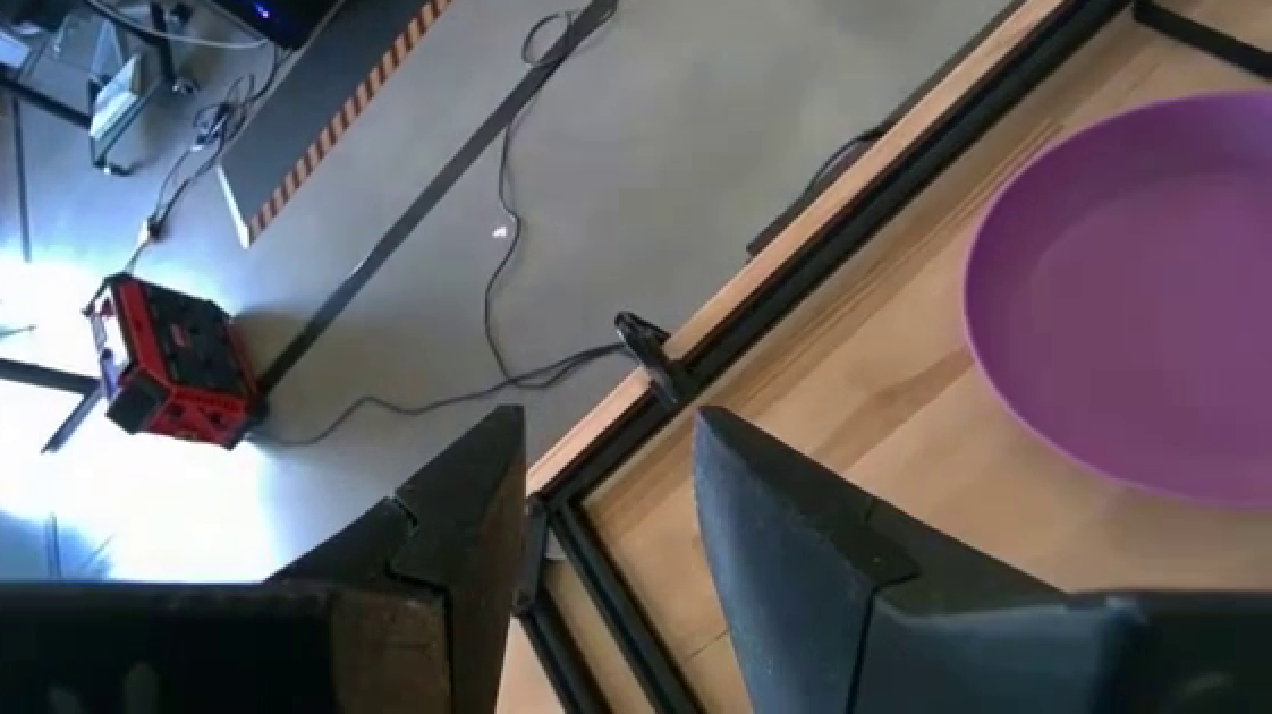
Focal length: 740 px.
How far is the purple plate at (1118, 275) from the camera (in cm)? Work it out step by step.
True size ≈ 18.3 cm
Edges: (1117, 116), (1117, 479)
Size in the image = 479 - 116 = 363 px
Depth = focal length × true size / size in the image = 740 × 18.3 / 363 = 37.3 cm
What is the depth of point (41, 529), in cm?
282.6
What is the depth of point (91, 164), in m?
3.30
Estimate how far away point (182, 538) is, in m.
2.28
